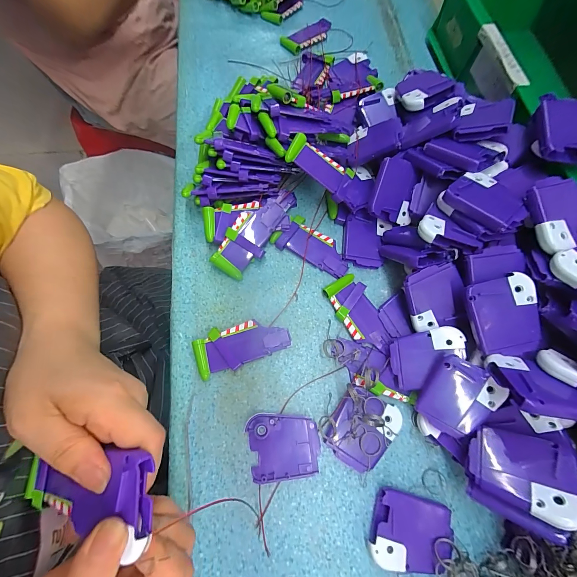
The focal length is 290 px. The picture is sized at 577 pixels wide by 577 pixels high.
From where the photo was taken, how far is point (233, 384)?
274mm

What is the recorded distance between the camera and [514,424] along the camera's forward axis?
228 millimetres

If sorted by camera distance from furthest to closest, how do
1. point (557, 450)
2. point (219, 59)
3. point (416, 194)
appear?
1. point (219, 59)
2. point (416, 194)
3. point (557, 450)

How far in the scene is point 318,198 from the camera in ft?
1.117

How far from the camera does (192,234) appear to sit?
325 millimetres

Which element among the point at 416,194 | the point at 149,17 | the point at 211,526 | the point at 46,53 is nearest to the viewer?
the point at 211,526

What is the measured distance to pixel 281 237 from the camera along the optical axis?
31.9 centimetres

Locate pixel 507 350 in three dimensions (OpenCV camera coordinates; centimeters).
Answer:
(17.4, 4.9, 23.1)

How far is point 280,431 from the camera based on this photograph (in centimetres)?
25.8

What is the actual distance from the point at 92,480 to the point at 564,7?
89.1 centimetres

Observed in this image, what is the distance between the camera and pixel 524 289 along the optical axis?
0.232m

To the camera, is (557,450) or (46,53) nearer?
(557,450)

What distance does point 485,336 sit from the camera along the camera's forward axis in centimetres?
23.4

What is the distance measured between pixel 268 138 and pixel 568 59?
29.46 inches

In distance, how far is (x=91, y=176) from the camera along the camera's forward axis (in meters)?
0.782

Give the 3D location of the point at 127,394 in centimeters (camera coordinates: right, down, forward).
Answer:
(-10.3, 6.8, 18.5)

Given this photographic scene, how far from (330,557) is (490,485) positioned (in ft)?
0.442

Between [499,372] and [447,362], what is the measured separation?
0.113ft

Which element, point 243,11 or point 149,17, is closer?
point 243,11

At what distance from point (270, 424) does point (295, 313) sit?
0.105 m

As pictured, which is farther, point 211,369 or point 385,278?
point 385,278

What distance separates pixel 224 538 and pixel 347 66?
55.6 centimetres

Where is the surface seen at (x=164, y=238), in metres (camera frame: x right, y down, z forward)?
(-0.317, -0.127, 0.741)
